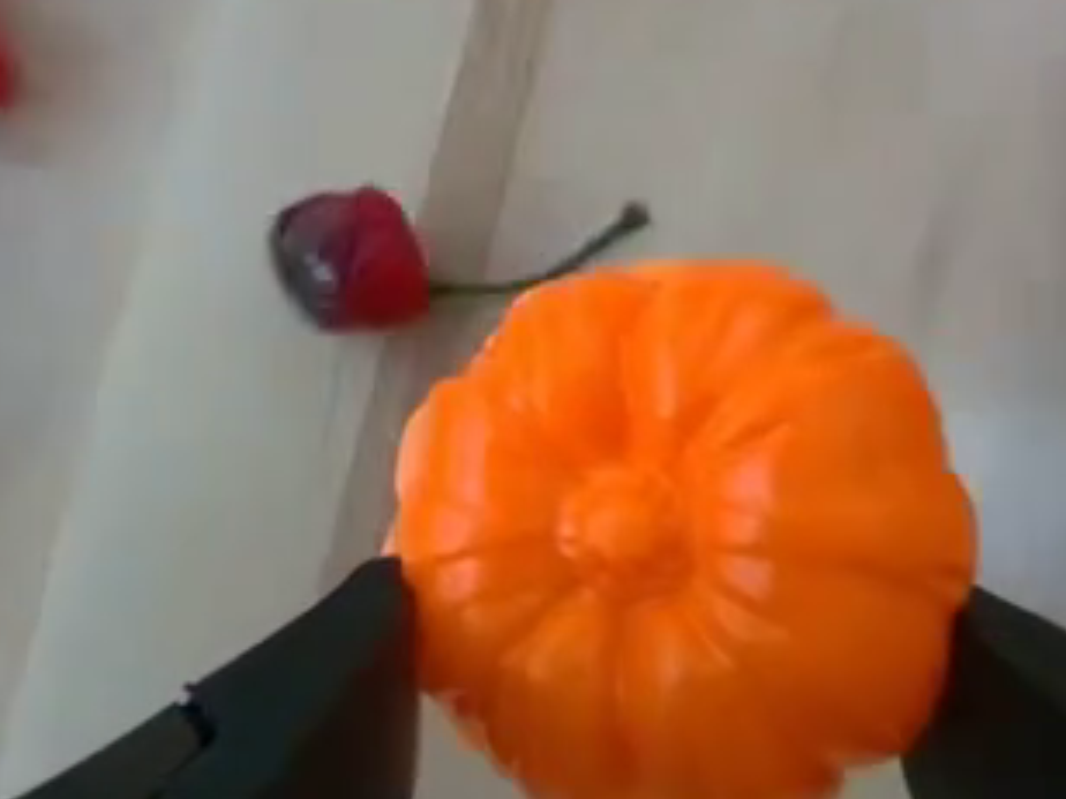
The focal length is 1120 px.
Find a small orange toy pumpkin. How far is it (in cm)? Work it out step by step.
Pixel: (683, 544)
Endpoints: (396, 513), (974, 570)
Apparent span = √((974 − 396)² + (570 − 513)²) = 581 px
Actual span ≈ 5.1 cm
Distance from the camera = focal length × actual span ÷ apparent span = 1120 × 5.1 ÷ 581 = 9.8 cm
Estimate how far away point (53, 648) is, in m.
0.17
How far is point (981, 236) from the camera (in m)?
0.16
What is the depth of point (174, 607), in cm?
17.2
